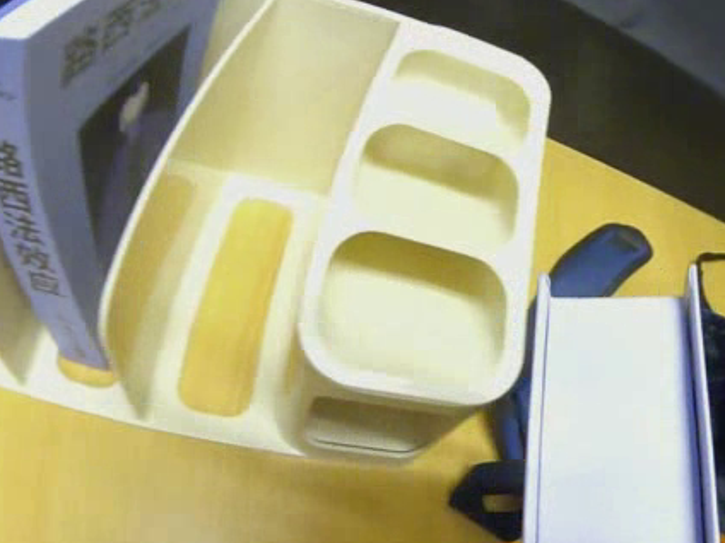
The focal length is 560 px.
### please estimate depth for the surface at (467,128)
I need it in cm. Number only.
29.9

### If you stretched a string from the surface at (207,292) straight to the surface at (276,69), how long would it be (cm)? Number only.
17.2

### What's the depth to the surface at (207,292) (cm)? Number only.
38.8

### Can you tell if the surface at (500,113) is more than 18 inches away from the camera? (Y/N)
N

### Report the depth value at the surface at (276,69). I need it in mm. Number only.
339

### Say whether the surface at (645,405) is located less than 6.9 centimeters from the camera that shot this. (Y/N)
N

